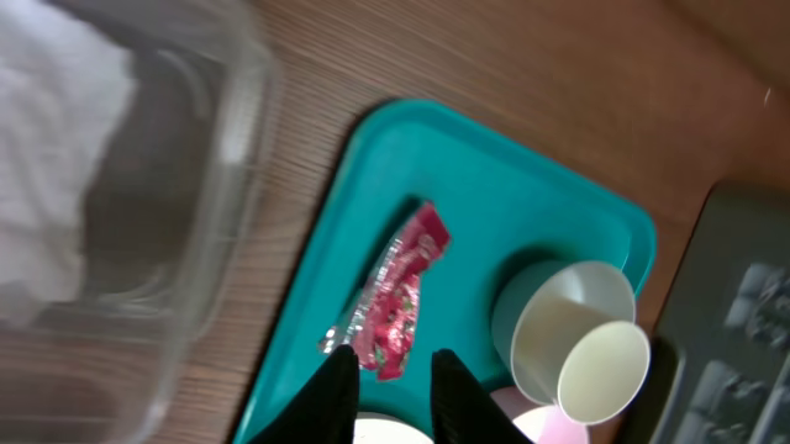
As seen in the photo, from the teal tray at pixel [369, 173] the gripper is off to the right.
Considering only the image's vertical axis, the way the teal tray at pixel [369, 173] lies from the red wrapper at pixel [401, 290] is up.
